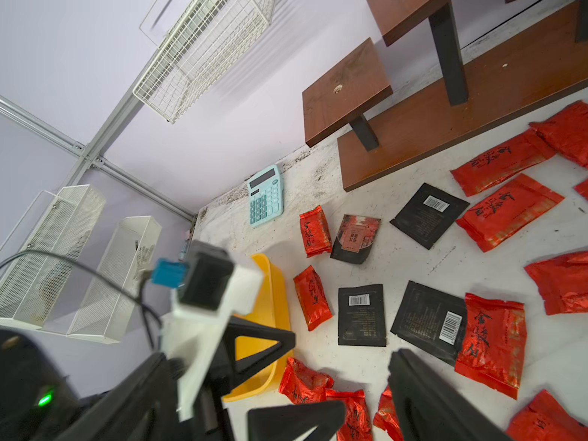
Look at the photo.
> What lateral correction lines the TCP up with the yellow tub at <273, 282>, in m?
Left 0.012 m.
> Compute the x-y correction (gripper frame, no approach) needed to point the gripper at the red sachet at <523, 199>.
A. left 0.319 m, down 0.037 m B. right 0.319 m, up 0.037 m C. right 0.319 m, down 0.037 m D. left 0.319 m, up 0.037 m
C. right 0.319 m, down 0.037 m
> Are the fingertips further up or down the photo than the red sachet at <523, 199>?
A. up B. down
B. down
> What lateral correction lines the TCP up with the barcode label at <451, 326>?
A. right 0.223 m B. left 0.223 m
A. right 0.223 m
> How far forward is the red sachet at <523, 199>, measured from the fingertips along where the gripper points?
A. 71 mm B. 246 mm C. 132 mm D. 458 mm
B. 246 mm
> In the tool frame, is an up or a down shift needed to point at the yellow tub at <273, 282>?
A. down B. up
A. down
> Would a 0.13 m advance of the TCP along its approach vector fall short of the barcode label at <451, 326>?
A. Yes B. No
A. Yes
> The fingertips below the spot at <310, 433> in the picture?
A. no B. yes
A. no
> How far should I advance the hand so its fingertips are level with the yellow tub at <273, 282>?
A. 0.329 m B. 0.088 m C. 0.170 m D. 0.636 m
A. 0.329 m
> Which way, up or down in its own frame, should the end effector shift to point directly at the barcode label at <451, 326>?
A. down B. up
A. down
